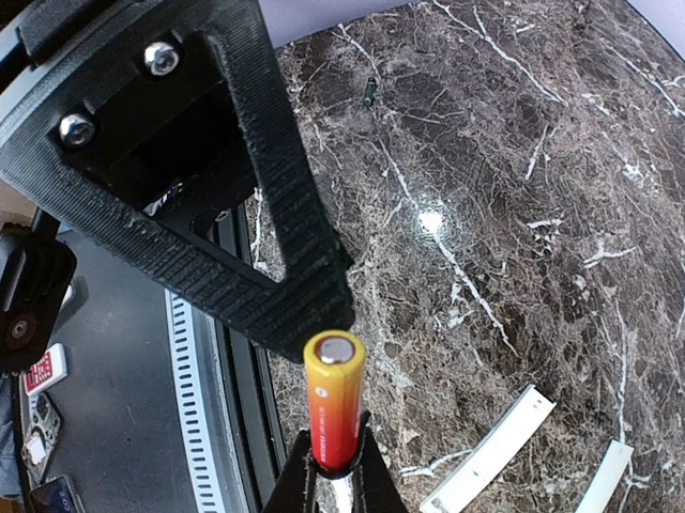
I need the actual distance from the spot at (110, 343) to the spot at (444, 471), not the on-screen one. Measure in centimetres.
44.1
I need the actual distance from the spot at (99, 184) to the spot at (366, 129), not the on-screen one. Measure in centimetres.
40.4
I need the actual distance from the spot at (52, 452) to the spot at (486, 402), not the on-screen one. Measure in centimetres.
61.7
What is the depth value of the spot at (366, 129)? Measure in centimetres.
42.7
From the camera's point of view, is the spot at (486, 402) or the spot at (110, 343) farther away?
spot at (110, 343)
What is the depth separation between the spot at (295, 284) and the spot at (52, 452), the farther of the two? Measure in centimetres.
34.0
